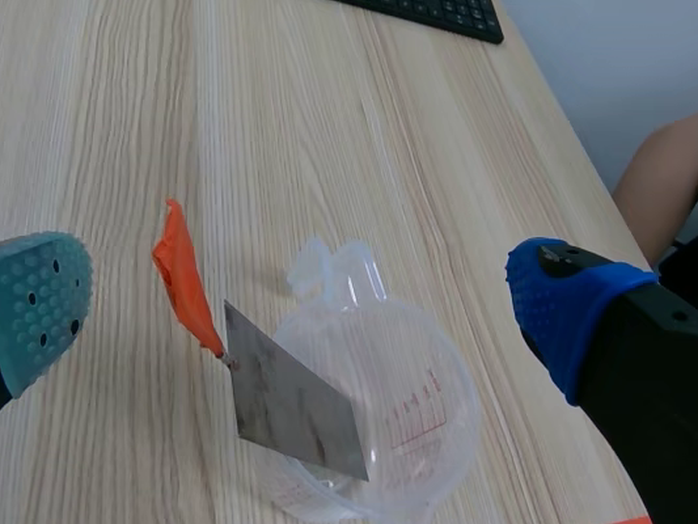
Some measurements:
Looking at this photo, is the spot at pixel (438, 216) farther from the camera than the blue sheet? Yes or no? The camera can't see the blue sheet from here.
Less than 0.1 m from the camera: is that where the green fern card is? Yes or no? I don't see any green fern card in this image.
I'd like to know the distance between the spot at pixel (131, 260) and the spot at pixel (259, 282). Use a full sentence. The distance of the spot at pixel (131, 260) from the spot at pixel (259, 282) is about 0.08 m.
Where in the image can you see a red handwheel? I don't see any red handwheel in this image.
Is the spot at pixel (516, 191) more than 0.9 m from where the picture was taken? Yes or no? No.
